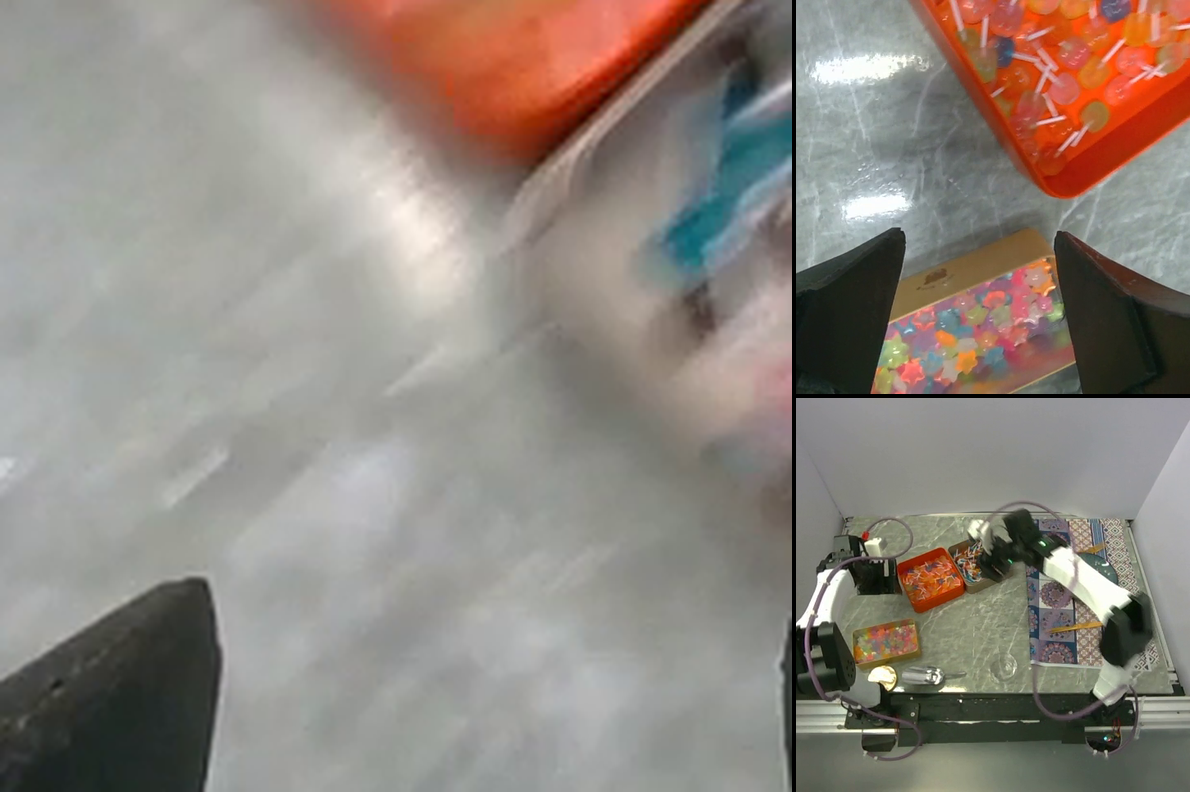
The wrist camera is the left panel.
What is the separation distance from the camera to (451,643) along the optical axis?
1.125ft

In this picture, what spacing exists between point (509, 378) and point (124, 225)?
9.3 centimetres

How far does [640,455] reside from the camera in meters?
0.346

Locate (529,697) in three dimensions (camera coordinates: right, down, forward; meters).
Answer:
(0.031, 0.069, 0.343)

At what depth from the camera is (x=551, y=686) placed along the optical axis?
34.3 centimetres

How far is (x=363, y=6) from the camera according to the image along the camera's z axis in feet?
1.131

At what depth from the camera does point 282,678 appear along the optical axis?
0.342 metres

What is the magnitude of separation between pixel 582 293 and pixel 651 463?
0.138 ft

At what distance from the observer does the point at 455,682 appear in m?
0.343

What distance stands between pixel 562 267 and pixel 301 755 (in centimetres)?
12.5

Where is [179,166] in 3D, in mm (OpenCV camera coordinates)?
(-48, -51, 347)

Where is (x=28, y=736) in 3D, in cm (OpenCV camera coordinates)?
(-2.4, 2.3, 10.4)

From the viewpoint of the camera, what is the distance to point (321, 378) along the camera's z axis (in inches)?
13.60

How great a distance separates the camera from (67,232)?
13.63 inches

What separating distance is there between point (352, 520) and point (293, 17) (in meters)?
0.115

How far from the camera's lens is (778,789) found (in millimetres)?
343

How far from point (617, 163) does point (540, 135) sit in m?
0.027
